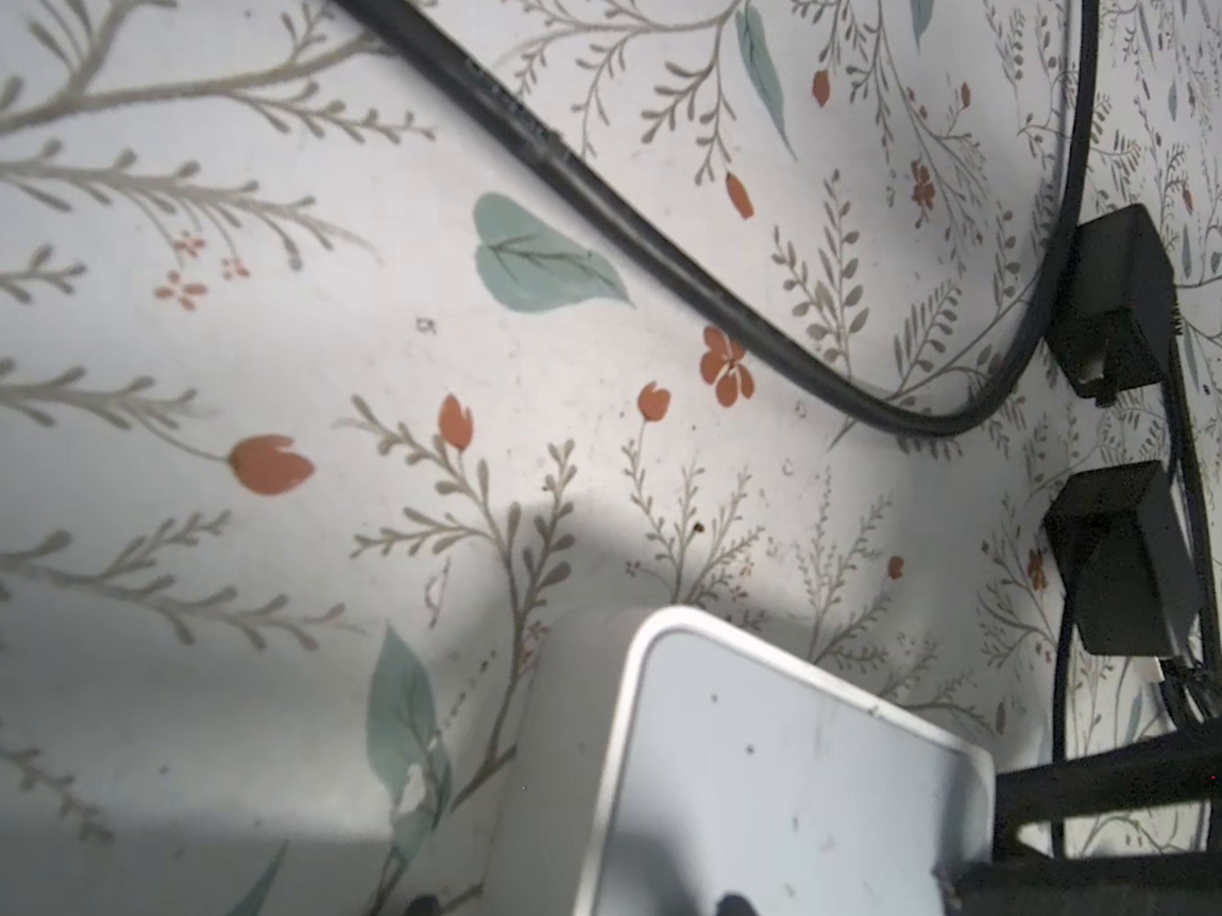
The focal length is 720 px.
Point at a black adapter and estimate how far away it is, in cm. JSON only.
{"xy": [1116, 537], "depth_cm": 21.9}
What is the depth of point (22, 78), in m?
0.08
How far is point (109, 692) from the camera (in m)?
0.08
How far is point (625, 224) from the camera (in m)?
0.11
